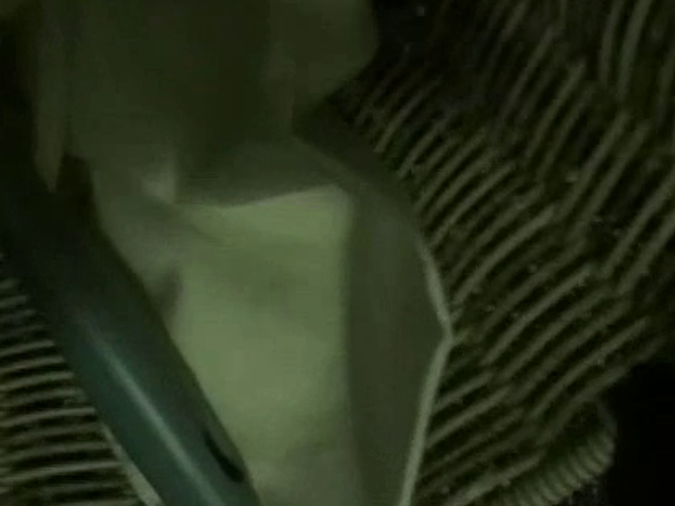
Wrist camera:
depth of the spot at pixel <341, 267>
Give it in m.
It's 0.269 metres away.
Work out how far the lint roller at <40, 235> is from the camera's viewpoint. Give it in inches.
That's 10.5 inches.
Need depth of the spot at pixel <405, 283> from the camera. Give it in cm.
Looks like 25.0 centimetres.
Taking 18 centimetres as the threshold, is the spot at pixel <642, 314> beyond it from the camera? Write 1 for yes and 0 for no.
1
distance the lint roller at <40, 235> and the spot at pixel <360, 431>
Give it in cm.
My estimate is 8.6 centimetres.
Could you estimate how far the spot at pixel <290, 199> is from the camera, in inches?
It's roughly 10.1 inches from the lens.
